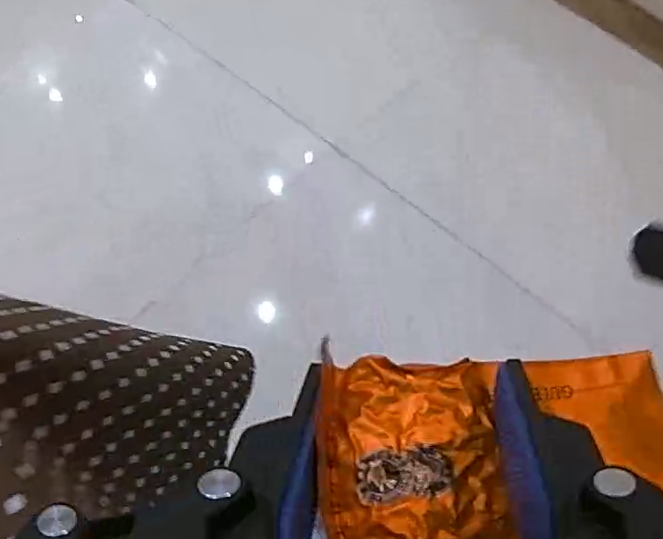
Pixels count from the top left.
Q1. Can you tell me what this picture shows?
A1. A gripper with dark jaws is holding a crumpled, shiny orange wrapper above a glossy pale tiled floor.

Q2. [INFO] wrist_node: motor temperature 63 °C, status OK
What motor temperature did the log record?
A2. The log recorded a motor temperature of 63 °C.

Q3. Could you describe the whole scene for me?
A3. The view looks down on a glossy pale tiled floor that reflects several bright spots of light, with a thin seam running diagonally across it. At the bottom, black gripper jaws with blue inner pads hold a crinkled orange packet with dark printing. Dark brown fabric with a pattern of small pale squares is at the lower left, and a brown strip crosses the top right corner.

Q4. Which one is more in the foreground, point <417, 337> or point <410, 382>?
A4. point <410, 382>

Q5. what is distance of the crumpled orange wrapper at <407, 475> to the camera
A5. 10.4 cm

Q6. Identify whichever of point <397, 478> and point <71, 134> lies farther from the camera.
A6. point <71, 134>

